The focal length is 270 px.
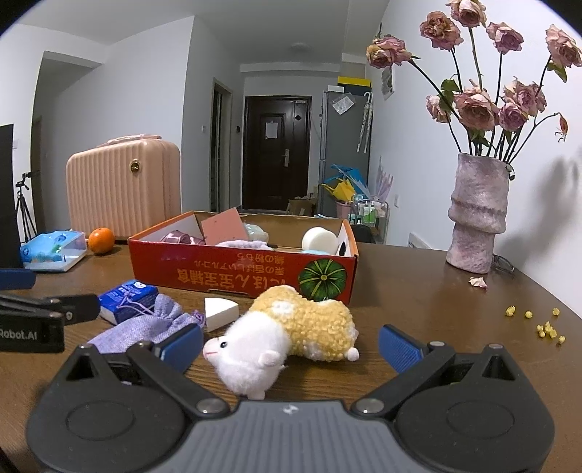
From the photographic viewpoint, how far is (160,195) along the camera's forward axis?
0.53m

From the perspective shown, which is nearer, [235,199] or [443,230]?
[443,230]

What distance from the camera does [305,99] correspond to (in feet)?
13.33

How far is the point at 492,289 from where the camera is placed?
0.40m

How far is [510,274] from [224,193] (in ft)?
12.76

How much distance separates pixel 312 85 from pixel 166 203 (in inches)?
177.68

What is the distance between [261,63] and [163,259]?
15.366ft

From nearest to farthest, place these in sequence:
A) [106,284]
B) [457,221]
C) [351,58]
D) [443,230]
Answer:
[106,284]
[457,221]
[443,230]
[351,58]

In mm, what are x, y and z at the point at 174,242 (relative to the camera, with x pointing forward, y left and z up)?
(359, 166, 28)

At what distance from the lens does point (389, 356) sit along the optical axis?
118 millimetres

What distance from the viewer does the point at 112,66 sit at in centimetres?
208.4

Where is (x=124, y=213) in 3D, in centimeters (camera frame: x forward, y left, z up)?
(51.5, 37.2, 11.0)

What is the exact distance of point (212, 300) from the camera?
30.1cm

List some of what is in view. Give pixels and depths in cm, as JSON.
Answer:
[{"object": "table", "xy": [418, 309], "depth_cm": 33.9}, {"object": "plush hamster", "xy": [291, 334], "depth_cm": 22.3}, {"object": "red box", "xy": [243, 269], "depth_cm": 33.7}]

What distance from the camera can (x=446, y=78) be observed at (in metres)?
0.84

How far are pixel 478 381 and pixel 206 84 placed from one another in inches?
143.00

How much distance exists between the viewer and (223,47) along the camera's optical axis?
9.277ft

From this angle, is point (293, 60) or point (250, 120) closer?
point (293, 60)
